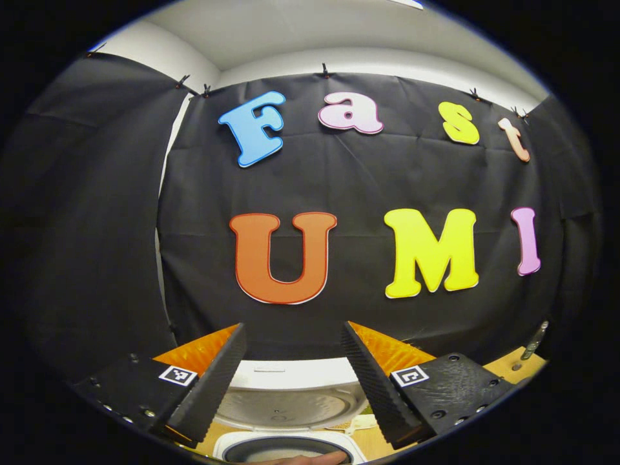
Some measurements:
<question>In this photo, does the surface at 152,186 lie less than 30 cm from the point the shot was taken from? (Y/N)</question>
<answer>N</answer>
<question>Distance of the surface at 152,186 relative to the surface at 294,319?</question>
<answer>Estimated: 706 mm.</answer>
